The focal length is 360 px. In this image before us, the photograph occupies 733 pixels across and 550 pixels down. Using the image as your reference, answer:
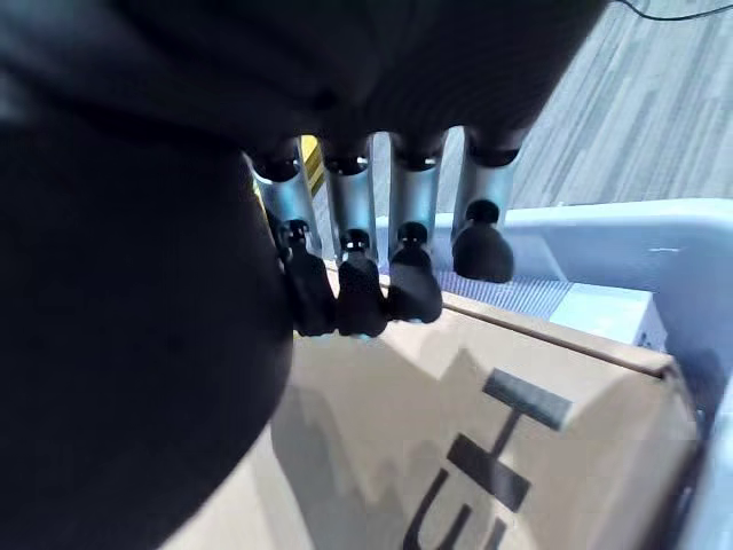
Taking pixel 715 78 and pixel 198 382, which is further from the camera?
pixel 715 78

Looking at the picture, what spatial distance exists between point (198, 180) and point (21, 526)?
8.3 centimetres

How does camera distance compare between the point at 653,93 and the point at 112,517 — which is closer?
the point at 112,517

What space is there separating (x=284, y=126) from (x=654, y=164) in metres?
1.005

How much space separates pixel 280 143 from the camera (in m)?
0.072

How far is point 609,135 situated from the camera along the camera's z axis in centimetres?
87.5

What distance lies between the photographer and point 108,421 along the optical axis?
87 mm

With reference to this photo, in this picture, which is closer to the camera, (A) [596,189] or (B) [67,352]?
(B) [67,352]

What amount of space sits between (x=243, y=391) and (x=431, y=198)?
0.076 m

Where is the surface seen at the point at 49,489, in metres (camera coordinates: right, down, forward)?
(-0.066, 0.043, 0.079)

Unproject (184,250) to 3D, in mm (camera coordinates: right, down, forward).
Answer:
(-35, -9, 76)

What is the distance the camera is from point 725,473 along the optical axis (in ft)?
0.563

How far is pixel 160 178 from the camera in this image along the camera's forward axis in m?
0.061

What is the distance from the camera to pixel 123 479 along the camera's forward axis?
8.8cm

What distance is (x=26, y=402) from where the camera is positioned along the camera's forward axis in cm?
8.4

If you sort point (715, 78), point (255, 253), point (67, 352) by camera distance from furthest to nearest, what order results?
point (715, 78), point (255, 253), point (67, 352)

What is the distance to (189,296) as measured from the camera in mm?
81

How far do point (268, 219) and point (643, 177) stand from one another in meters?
0.979

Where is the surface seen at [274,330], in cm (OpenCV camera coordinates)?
(-2.1, 1.0, 10.1)

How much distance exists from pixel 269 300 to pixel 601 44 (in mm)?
1403

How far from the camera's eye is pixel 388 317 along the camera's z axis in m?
0.100

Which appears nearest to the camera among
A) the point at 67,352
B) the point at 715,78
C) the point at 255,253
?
the point at 67,352

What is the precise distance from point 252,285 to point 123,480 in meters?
0.056
